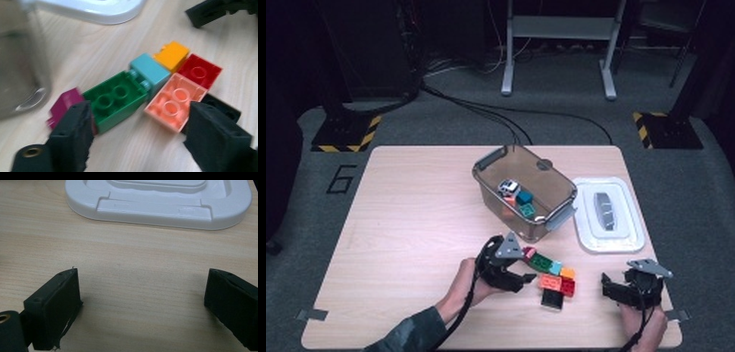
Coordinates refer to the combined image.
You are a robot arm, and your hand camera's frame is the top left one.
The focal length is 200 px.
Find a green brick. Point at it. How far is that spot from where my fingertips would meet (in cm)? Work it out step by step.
Where the fingertips would meet: at (139, 119), depth ≈ 11.4 cm
Green brick: at (115, 97), depth ≈ 16.5 cm
Forward = object depth - fingertip depth = 16.5 - 11.4 = 5.1 cm
Right of the fingertips ≈ -1.6 cm
Down from the fingertips ≈ -1.5 cm
Straight-line distance = √(forward² + right² + down²) = √(5.1² + (-1.6)² + (-1.5)²) = 5.6 cm
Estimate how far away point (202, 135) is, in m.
0.087
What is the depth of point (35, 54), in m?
0.219
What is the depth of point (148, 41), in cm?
23.1
